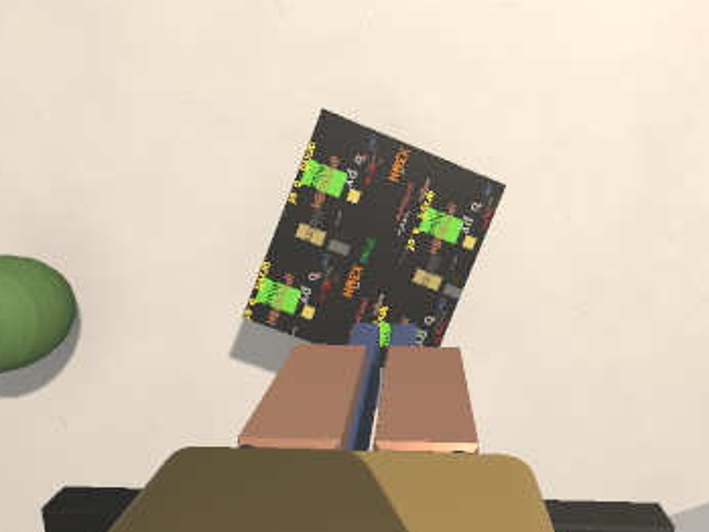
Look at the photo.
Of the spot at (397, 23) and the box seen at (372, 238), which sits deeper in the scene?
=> spot at (397, 23)
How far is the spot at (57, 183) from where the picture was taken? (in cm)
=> 29.6
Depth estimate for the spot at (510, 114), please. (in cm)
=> 27.4
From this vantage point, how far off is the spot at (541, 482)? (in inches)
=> 12.3
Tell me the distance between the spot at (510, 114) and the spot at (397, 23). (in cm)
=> 9.3
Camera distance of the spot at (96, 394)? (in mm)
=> 316
